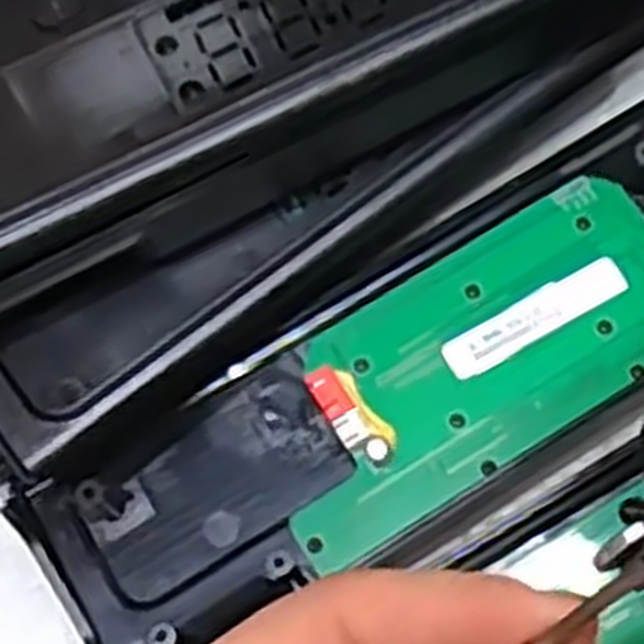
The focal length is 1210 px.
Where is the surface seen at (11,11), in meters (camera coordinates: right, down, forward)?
(-0.073, -0.073, 0.289)

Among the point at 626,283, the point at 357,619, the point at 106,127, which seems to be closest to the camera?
the point at 357,619

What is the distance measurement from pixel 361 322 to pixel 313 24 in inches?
2.98

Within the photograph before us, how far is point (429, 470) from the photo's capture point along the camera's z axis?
29.0cm

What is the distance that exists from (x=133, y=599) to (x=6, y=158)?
10.8 centimetres

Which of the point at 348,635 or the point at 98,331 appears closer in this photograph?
the point at 348,635

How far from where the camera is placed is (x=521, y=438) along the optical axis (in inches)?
11.38

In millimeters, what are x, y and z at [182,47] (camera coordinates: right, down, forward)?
(-31, -62, 275)

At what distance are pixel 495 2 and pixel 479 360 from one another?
3.39 inches

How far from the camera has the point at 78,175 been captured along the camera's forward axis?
0.890 feet

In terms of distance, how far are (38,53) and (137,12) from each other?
2.4cm

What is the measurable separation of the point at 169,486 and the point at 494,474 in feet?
0.266

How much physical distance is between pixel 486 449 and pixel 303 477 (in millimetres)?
47

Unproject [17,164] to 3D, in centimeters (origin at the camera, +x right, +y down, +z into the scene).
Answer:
(-6.7, -3.5, 27.2)

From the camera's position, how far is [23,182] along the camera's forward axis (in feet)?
0.887

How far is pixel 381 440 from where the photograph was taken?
28.7 centimetres

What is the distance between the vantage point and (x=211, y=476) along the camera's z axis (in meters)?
0.305

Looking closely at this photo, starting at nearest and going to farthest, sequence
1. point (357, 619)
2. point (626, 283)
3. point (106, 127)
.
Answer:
1. point (357, 619)
2. point (106, 127)
3. point (626, 283)

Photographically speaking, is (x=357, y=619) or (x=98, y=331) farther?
(x=98, y=331)

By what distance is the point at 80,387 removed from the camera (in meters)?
0.280

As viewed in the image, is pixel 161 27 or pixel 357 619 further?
pixel 161 27

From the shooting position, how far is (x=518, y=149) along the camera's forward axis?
330mm

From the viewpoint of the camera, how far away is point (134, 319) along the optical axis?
28.8 centimetres
